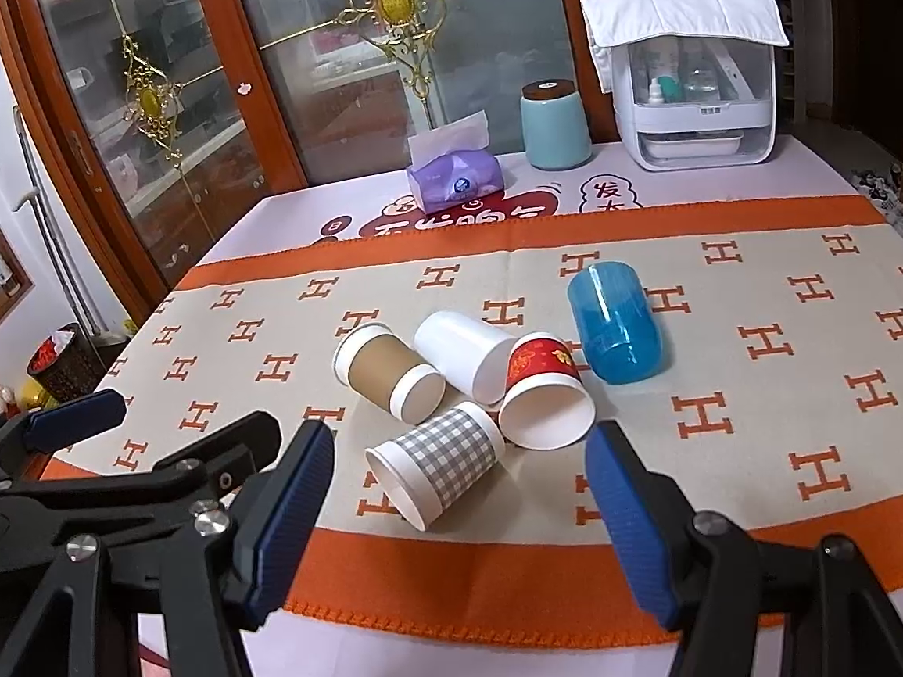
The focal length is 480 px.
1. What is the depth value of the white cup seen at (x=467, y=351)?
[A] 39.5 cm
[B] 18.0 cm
[A]
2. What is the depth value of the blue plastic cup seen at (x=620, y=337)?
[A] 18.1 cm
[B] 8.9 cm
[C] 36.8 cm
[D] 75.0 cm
[C]
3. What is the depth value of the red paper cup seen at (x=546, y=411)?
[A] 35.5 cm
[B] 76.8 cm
[A]
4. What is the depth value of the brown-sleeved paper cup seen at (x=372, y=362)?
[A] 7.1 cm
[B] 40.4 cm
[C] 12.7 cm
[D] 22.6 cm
[B]
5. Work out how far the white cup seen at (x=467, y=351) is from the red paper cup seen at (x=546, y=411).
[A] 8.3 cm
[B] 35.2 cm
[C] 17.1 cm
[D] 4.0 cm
[A]
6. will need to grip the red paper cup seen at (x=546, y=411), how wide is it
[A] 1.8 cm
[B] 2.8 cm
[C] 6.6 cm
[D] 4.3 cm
[C]
